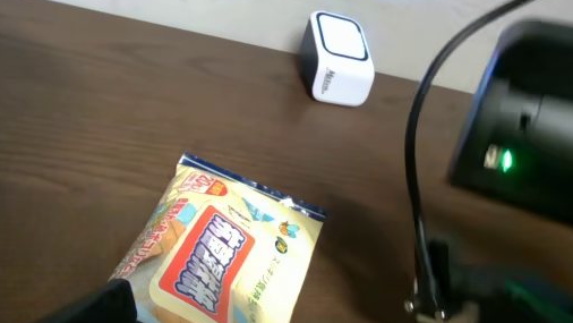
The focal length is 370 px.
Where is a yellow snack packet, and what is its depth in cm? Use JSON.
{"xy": [213, 266], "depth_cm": 22.2}
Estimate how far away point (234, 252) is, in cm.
24.3
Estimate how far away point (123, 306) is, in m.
0.092
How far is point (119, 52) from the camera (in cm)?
44.8
